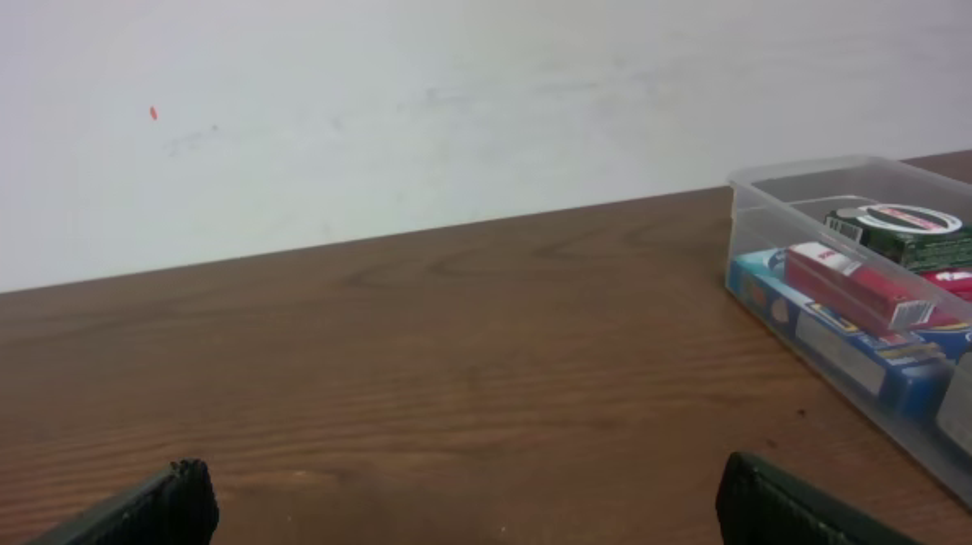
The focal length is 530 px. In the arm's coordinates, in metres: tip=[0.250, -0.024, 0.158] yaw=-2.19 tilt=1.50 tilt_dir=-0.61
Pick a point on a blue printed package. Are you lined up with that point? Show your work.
Blue printed package: at (897, 367)
Spot straight below the gripper: below the image
Error right in the image ≈ 0.250 m
Error up in the image ≈ 0.178 m
Image right, in the arm's axes = (cos(yaw), sin(yaw)) = (cos(-2.19), sin(-2.19)) = (-0.580, -0.814)
Image up, in the arm's axes = (-sin(yaw), cos(yaw)) = (0.814, -0.580)
Move = error right × image right + error up × image up = 0.250 × (-0.580, -0.814) + 0.178 × (0.814, -0.580) = (0.000, -0.307) m
Target = tip + move = (0.250, -0.024) + (0.000, -0.307) = (0.250, -0.331) m
Length of the move = √(0.000² + (-0.307)²) = 0.307 m
Lined up (within 0.02 m)? 0.307 ≥ 0.02, so no
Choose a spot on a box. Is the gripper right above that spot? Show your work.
Box: at (773, 214)
Spot straight below the gripper: below the image
Error right in the image ≈ 0.223 m
Error up in the image ≈ 0.289 m
Image right, in the arm's axes = (cos(yaw), sin(yaw)) = (cos(-2.19), sin(-2.19)) = (-0.580, -0.814)
Image up, in the arm's axes = (-sin(yaw), cos(yaw)) = (0.814, -0.580)
Move = error right × image right + error up × image up = 0.223 × (-0.580, -0.814) + 0.289 × (0.814, -0.580) = (0.106, -0.349) m
Target = tip + move = (0.250, -0.024) + (0.106, -0.349) = (0.356, -0.373) m
Length of the move = √(0.106² + (-0.349)²) = 0.365 m
Lined up (within 0.02 m)? 0.365 ≥ 0.02, so no
